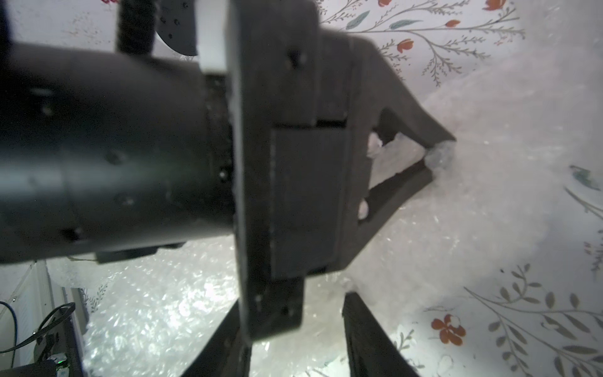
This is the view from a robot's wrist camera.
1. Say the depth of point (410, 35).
218 mm
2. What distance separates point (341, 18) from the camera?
271 mm
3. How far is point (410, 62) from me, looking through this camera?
209 mm
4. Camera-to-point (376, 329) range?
71 mm
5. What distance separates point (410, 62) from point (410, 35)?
33 mm
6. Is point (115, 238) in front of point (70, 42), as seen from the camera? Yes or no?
yes
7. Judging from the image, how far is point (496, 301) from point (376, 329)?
116 mm
